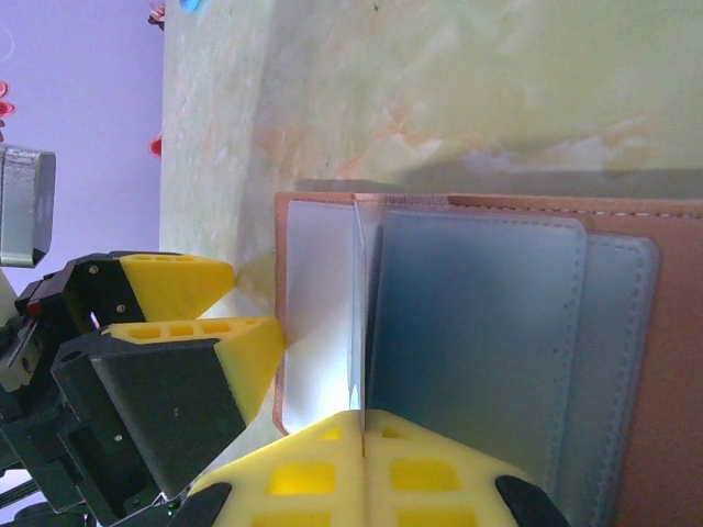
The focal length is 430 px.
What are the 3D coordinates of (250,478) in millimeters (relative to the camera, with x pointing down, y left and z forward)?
(33, 16, 65)

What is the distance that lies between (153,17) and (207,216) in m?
0.42

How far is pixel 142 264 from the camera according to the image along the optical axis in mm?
234

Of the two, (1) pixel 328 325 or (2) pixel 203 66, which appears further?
(2) pixel 203 66

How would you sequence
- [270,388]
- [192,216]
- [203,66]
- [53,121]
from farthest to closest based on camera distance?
[53,121]
[192,216]
[203,66]
[270,388]

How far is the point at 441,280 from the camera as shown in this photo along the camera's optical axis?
101mm

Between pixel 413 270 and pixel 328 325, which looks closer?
pixel 413 270

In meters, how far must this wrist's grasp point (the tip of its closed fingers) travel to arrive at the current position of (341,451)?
0.02

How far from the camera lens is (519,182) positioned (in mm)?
90

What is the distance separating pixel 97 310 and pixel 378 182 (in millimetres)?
182

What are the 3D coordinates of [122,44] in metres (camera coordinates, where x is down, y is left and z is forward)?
(-0.294, 0.311, 0.566)

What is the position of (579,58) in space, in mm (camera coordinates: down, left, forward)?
(-38, -42, 78)

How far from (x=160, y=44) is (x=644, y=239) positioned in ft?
2.24

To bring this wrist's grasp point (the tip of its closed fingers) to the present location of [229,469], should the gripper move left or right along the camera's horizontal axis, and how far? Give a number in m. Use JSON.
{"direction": "left", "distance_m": 0.022}

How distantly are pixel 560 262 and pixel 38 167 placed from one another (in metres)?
0.17

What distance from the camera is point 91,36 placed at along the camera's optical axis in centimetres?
54.8

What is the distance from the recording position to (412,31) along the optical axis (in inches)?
4.69

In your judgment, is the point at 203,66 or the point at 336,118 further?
the point at 203,66

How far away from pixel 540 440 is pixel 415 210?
0.196 ft

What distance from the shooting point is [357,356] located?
13.3cm

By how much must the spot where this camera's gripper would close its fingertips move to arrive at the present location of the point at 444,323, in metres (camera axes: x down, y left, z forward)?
(-0.023, -0.019, 0.007)

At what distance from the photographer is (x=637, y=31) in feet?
0.23

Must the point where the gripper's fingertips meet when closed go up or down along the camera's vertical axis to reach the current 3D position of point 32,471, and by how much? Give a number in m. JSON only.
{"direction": "down", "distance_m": 0.034}

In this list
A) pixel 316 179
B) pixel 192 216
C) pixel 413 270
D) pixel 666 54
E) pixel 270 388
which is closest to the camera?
pixel 666 54

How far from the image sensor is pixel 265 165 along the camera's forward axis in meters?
0.22

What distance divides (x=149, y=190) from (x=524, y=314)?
624mm

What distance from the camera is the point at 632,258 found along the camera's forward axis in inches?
2.63
